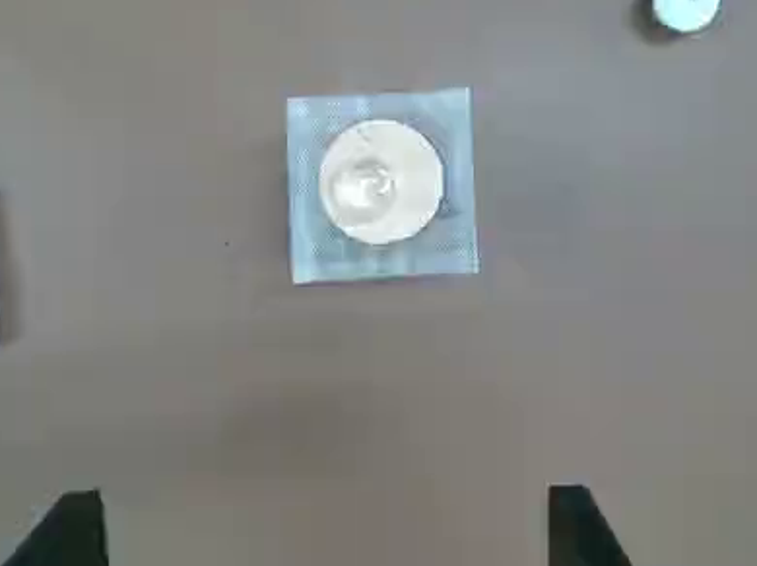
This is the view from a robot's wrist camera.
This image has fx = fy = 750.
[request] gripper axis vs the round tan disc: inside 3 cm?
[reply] No.
